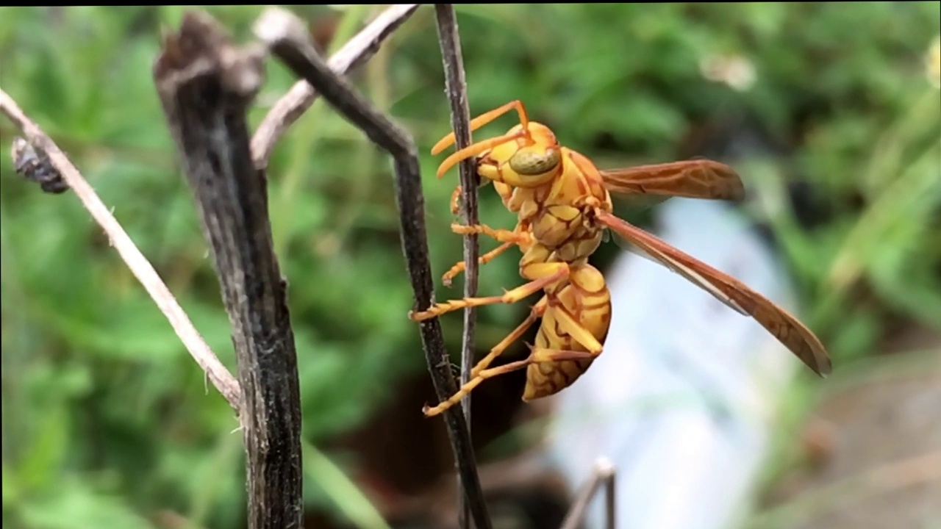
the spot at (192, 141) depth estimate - 92 mm.
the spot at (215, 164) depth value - 93 mm.
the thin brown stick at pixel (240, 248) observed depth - 98 mm.
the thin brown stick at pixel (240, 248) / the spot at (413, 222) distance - 18 mm.
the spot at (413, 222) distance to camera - 112 mm.
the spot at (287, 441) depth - 113 mm.
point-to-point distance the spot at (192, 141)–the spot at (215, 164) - 2 mm.
